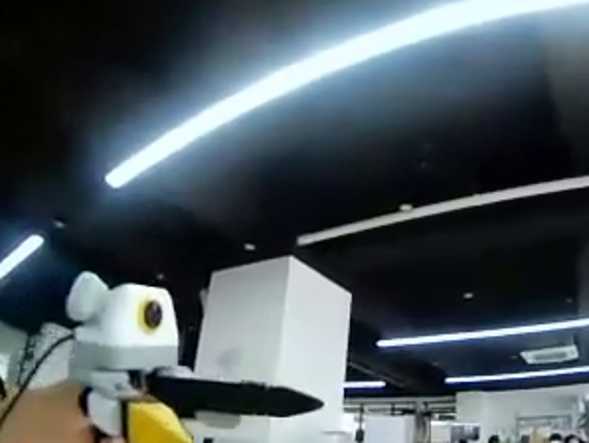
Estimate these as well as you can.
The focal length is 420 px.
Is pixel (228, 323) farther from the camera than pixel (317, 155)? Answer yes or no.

Yes.

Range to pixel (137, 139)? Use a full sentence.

The distance between the lens and pixel (137, 139) is 3.15 m.

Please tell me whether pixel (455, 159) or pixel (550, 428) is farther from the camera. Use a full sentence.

From the camera's viewpoint, the farther of pixel (455, 159) and pixel (550, 428) is pixel (550, 428).

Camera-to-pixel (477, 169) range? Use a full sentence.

The estimated depth of pixel (477, 169) from the camera is 2.94 m.

